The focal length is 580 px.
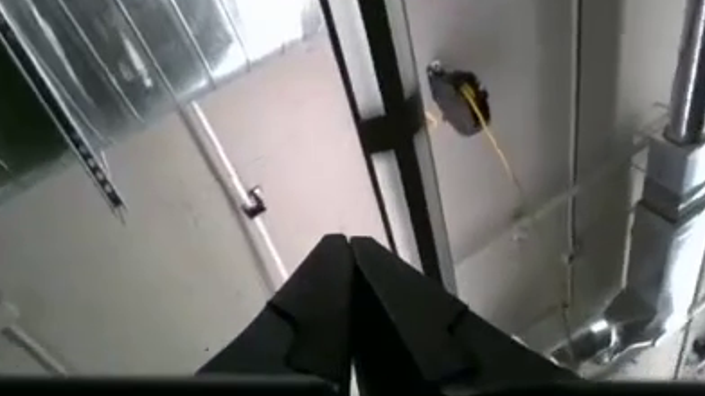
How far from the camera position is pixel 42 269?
219.6 cm

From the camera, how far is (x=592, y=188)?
3799 mm

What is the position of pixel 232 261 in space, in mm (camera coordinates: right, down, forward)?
(-544, 286, 2636)

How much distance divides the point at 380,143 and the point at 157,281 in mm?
1339

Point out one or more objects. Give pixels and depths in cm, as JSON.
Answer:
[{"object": "ceiling", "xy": [292, 164], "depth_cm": 251.9}]

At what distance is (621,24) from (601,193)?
112.8cm

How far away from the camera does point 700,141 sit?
3644 millimetres

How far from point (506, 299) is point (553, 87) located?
1450 millimetres

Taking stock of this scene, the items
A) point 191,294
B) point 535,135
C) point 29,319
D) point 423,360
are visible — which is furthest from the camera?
point 535,135

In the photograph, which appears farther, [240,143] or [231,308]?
[231,308]

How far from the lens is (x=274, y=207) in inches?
101.91

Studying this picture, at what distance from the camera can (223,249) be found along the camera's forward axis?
2.572 metres

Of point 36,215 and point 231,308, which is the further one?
point 231,308

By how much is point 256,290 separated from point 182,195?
68.3 cm

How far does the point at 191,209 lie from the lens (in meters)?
2.388

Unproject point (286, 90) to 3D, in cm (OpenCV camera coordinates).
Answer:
(-26.7, -42.9, 231.9)

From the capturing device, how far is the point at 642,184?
3.975m

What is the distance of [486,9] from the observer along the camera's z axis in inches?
106.53
